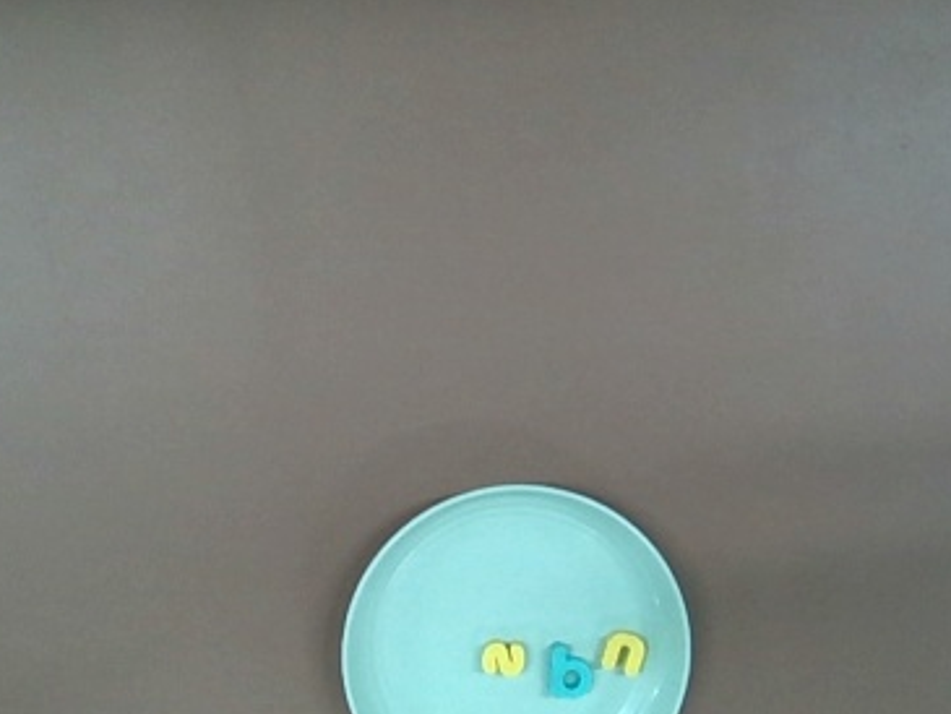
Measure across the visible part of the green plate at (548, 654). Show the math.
True size ≈ 19.9 cm
Edge pixels: (342, 654), (691, 654)
Size in pixels = 691 − 342 = 349 px
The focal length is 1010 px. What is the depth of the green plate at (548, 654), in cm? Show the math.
Distance from the camera = focal length × true size ÷ size in pixels = 1010 × 19.9 ÷ 349 = 57.6 cm
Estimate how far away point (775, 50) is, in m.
0.568
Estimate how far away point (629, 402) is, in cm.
58.4
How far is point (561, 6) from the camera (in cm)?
56.1
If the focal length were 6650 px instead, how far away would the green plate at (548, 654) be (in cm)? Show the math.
Distance from the camera = focal length × true size ÷ size in pixels = 6650 × 19.9 ÷ 349 = 379.2 cm
